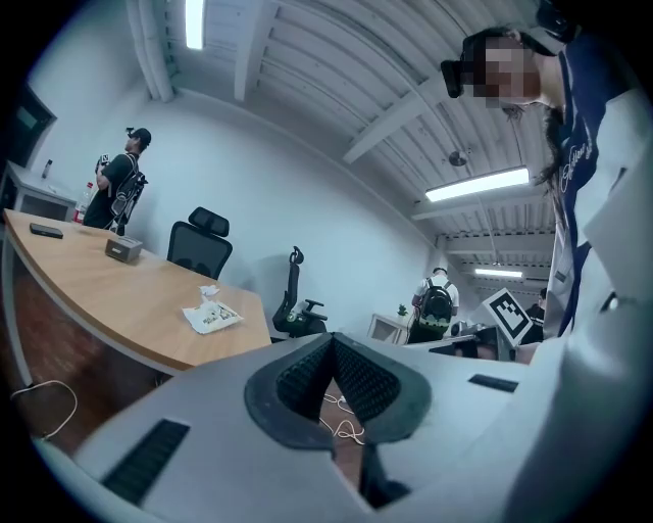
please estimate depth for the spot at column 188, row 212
The camera is 1.330 meters from the spot at column 188, row 212.
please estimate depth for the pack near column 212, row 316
The camera is 0.371 meters from the pack near column 212, row 316.
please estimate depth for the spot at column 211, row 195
The camera is 1.443 meters from the spot at column 211, row 195.
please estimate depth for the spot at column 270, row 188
The camera is 1.750 meters from the spot at column 270, row 188.
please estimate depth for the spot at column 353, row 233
The camera is 2.320 meters from the spot at column 353, row 233.
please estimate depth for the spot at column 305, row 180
The camera is 1.945 meters from the spot at column 305, row 180.
